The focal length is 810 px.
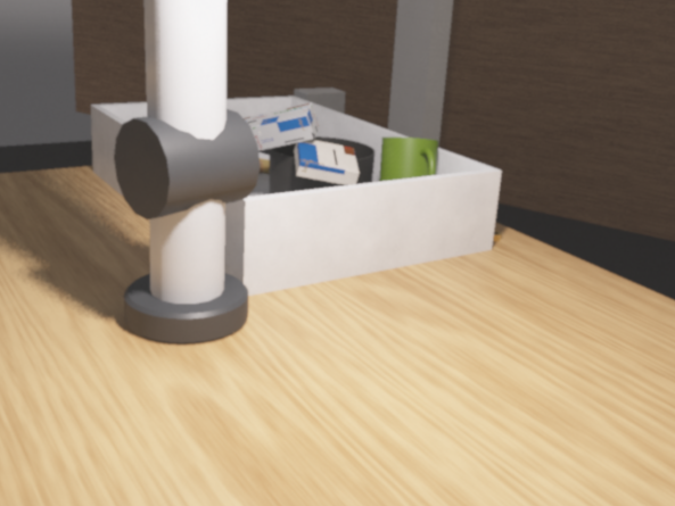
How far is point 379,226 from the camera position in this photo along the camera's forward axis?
1.055m

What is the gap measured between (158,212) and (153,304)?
11.0 cm

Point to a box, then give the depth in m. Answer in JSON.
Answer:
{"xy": [326, 162], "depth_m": 1.155}

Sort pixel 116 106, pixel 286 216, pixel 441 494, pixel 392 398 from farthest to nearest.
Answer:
1. pixel 116 106
2. pixel 286 216
3. pixel 392 398
4. pixel 441 494

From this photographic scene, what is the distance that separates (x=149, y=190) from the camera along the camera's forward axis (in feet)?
2.657

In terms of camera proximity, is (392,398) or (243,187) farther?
(243,187)

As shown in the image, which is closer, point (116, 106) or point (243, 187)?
point (243, 187)

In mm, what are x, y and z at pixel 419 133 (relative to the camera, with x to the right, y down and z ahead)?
(294, -429, 2895)

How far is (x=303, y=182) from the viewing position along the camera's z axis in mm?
1236

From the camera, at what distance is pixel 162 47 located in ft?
2.547

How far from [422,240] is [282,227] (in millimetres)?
224

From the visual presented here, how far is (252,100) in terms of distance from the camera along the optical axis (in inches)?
61.07

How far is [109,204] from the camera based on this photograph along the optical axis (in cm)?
128.0

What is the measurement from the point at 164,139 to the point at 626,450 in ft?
1.677

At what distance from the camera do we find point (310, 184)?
123.5 centimetres

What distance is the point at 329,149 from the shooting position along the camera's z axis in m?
1.191

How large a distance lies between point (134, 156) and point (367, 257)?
35.8 cm

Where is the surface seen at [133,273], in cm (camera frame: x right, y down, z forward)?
(-25.5, 2.5, 102.5)
